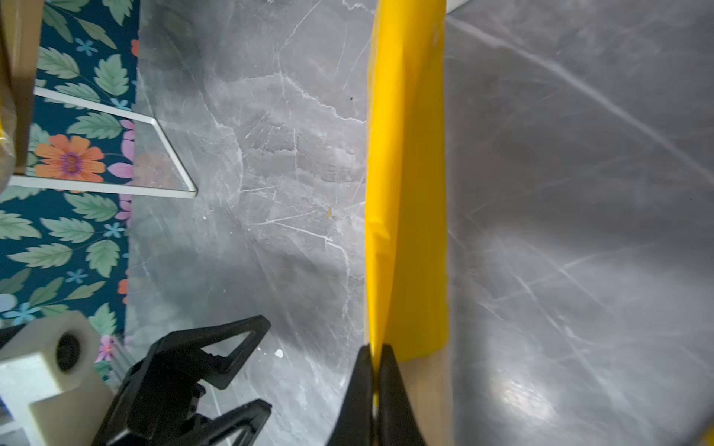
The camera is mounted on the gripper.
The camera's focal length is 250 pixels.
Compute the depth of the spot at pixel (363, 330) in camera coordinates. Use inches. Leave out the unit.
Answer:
8.6
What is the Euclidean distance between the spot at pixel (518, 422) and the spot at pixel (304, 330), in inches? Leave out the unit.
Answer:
7.5
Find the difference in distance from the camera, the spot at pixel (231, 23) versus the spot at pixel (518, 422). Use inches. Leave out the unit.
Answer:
6.6
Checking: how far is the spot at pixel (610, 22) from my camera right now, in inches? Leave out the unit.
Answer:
5.4
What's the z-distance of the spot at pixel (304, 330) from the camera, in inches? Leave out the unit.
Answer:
10.0
